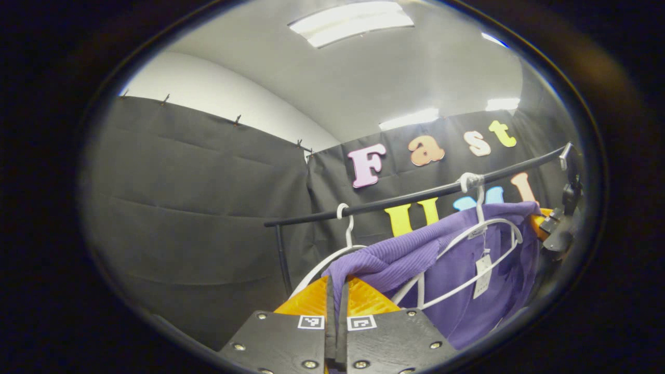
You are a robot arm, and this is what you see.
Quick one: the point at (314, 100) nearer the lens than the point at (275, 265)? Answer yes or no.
No.
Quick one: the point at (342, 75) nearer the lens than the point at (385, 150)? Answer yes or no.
No.
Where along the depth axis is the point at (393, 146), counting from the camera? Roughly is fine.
The point at (393, 146) appears at a camera distance of 112cm.
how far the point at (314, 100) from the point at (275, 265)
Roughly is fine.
The 3D distance between the point at (314, 100) and the point at (275, 265) comes to 245cm.
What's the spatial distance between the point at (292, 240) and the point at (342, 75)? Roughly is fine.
distance from the point at (292, 240) to the point at (342, 75) is roughly 223cm
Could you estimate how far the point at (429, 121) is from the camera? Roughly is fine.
From the viewpoint of this photo, the point at (429, 121) is 102cm away.
